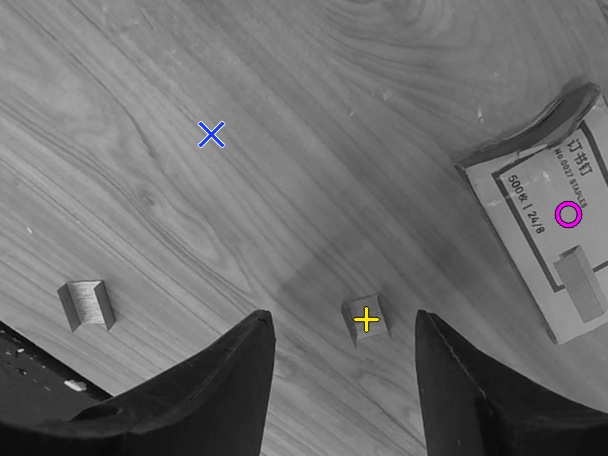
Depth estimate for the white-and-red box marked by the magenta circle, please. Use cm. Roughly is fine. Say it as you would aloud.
thirteen centimetres

